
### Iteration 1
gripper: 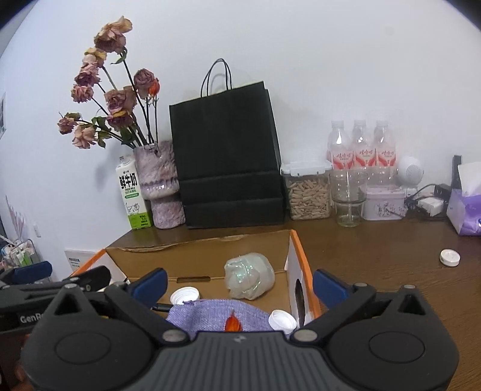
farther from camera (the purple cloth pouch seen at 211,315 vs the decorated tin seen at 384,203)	decorated tin
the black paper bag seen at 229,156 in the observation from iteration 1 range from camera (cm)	50.3
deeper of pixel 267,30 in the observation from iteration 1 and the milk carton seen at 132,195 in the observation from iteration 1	milk carton seen at 132,195 in the observation from iteration 1

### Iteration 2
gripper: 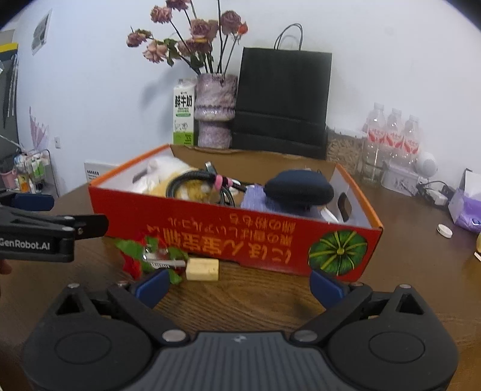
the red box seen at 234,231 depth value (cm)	20.9
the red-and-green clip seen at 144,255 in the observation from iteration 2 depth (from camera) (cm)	18.5
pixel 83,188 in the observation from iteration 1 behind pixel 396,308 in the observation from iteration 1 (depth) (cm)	74.8
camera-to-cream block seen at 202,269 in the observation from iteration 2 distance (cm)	21.2
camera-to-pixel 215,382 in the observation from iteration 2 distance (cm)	3.9
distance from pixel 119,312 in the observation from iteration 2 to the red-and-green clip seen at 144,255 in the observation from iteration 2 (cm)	12.2
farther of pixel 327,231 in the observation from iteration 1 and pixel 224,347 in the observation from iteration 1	pixel 327,231 in the observation from iteration 1
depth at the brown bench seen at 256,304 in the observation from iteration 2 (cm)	19.3
